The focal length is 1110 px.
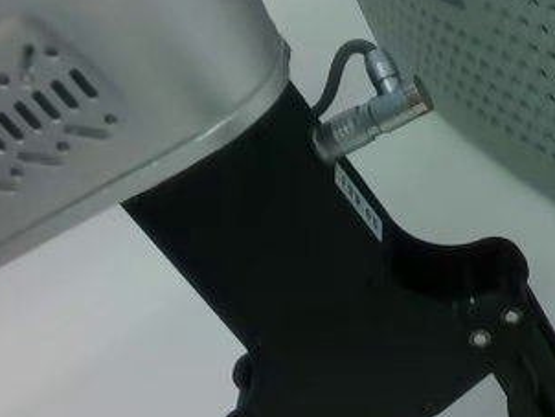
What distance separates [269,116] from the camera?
0.757 ft

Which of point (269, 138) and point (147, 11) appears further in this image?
point (269, 138)

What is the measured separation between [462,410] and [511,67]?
0.119 m

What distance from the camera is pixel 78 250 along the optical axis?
0.573 metres

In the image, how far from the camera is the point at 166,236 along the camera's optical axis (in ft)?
0.813

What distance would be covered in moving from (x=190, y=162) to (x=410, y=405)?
99mm

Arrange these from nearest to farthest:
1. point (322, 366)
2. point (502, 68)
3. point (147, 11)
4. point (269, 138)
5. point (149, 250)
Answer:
point (147, 11)
point (269, 138)
point (322, 366)
point (502, 68)
point (149, 250)

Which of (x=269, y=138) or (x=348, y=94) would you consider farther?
(x=348, y=94)

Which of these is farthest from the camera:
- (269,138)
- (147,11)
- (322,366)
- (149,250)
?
(149,250)

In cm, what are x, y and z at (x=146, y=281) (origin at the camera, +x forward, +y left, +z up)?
(52.4, 5.9, -3.3)

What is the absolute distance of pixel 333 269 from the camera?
10.02 inches

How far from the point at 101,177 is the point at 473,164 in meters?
0.287

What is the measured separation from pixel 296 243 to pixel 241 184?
2.0cm

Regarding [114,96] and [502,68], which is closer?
[114,96]

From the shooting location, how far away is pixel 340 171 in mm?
249

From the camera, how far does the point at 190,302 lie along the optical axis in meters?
0.497

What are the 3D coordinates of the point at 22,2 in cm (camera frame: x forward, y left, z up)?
(19.6, 4.3, 3.5)

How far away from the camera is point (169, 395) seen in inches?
17.89

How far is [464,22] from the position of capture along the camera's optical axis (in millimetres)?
394

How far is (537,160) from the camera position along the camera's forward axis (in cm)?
41.5

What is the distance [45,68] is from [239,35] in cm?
3.5

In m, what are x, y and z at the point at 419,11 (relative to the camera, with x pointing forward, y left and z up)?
(0.435, -0.056, 0.078)

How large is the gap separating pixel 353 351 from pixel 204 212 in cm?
5.4
